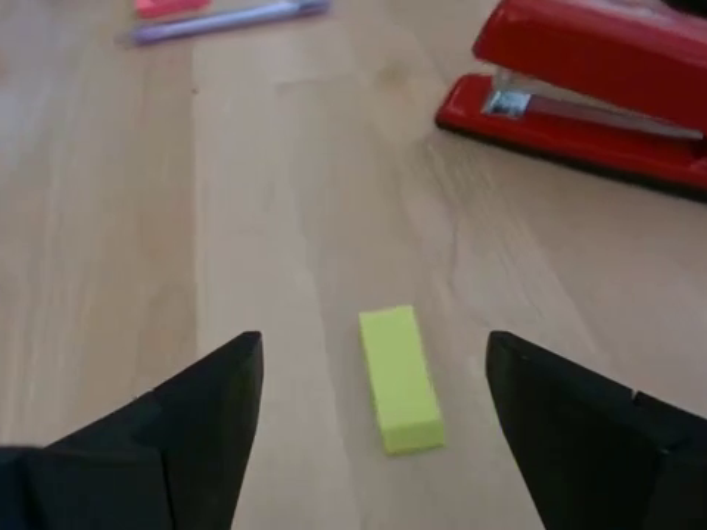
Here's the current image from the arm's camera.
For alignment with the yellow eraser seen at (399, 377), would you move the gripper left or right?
Right.
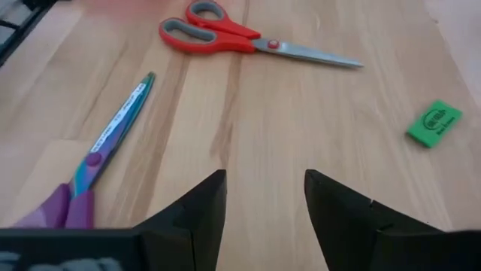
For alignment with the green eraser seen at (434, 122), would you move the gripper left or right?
Right.
